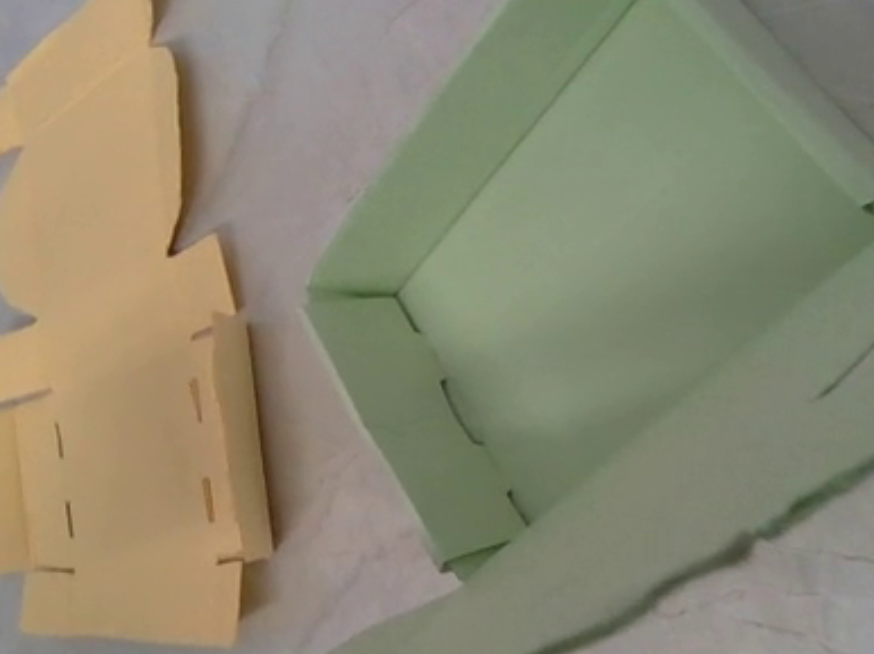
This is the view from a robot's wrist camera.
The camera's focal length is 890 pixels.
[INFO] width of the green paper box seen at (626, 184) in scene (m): 0.11
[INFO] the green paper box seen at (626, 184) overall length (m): 0.15
